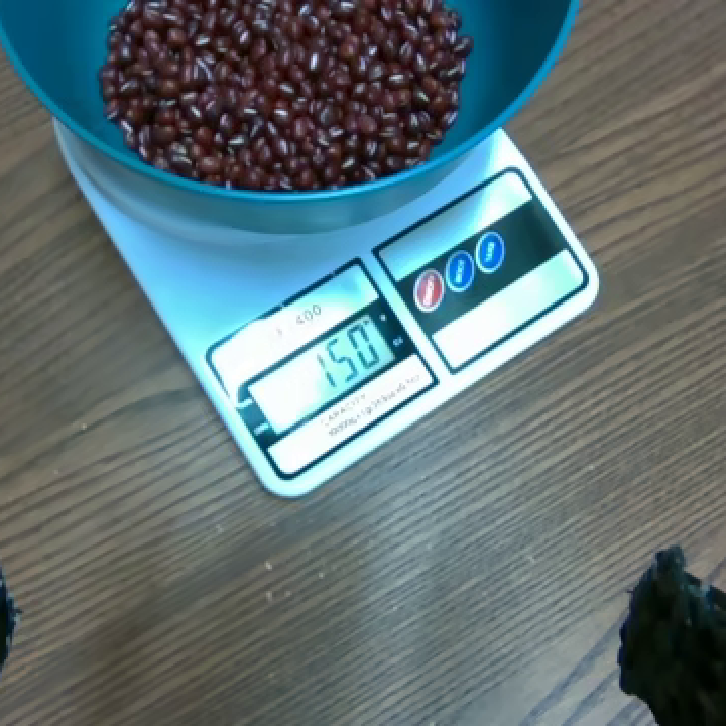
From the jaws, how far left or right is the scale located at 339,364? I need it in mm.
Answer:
The left-right offset of the scale located at 339,364 with respect to the end effector is 3mm right.
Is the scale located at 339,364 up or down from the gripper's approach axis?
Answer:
For pointing at the scale located at 339,364, the required vertical shift in the gripper's own frame is down.
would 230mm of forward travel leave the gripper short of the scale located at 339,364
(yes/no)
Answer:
no
